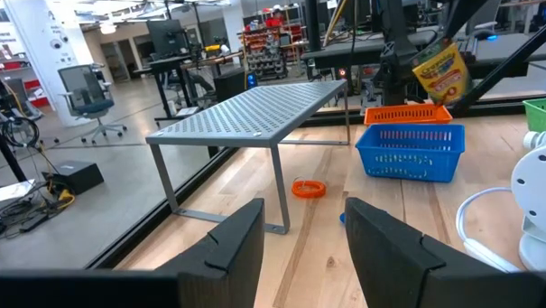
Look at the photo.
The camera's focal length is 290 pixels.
Of the point at (184, 17) and the point at (294, 287), the more distant from the viewpoint is the point at (184, 17).
Relative to the camera, the point at (27, 177) sits at a depth of 10 feet.
The point at (27, 209) lies at roughly 8 feet from the camera.
Between the point at (204, 63) and the point at (124, 48), the one lying at greater depth is the point at (124, 48).
As the crow flies, the point at (27, 209) to the point at (104, 232) is 4 feet.
